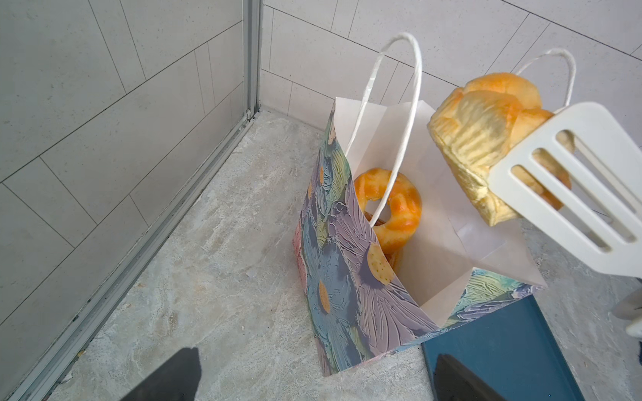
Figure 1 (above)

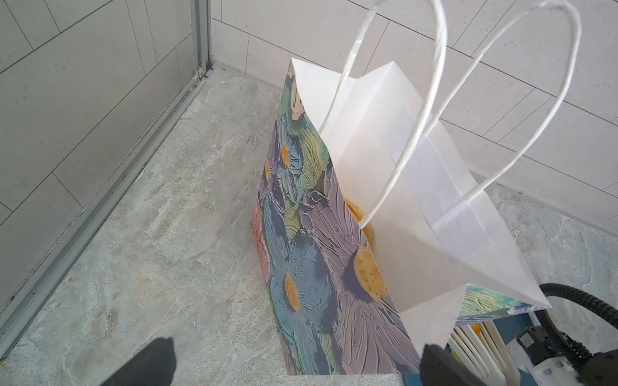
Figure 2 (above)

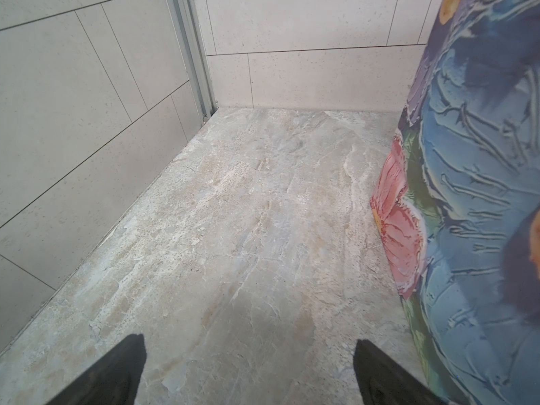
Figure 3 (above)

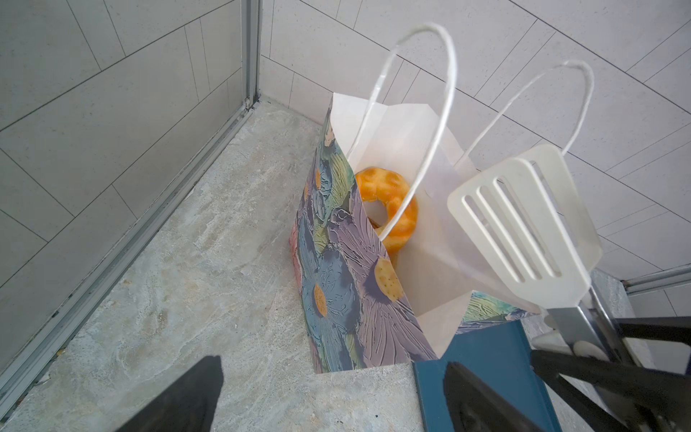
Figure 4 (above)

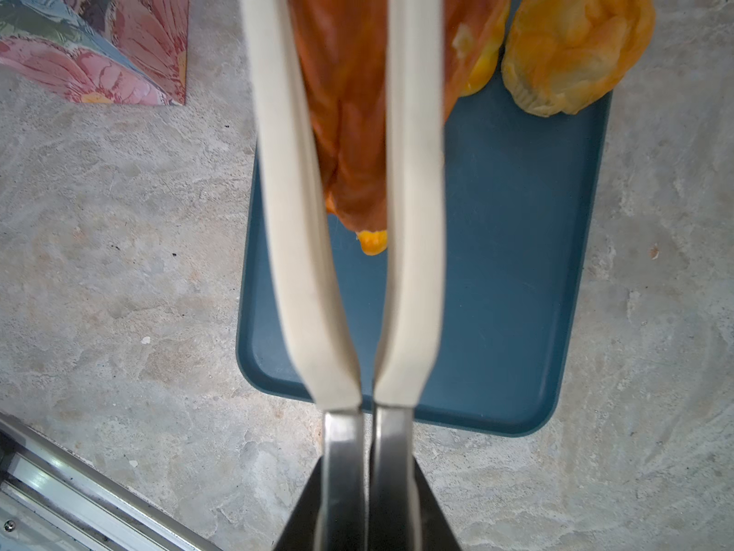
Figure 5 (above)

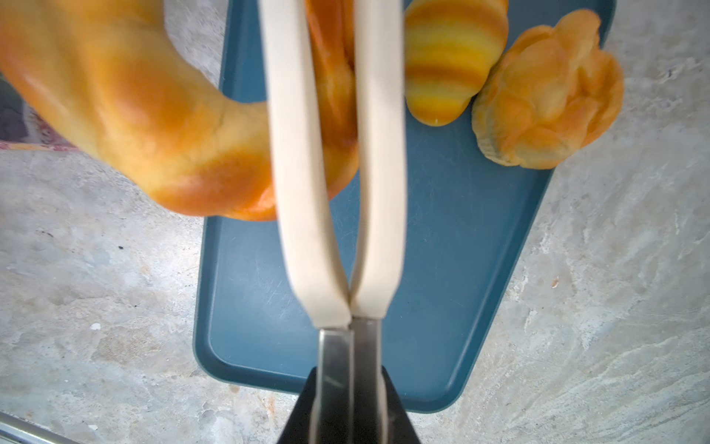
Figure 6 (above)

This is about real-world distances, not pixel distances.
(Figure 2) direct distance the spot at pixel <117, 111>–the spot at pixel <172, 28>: 7 inches.
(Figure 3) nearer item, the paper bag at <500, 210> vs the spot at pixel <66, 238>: The paper bag at <500, 210>.
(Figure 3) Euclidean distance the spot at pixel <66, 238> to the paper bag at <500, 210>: 15 inches.
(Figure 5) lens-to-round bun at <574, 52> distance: 8 inches.
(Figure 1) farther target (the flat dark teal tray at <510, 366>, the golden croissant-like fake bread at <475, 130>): The flat dark teal tray.
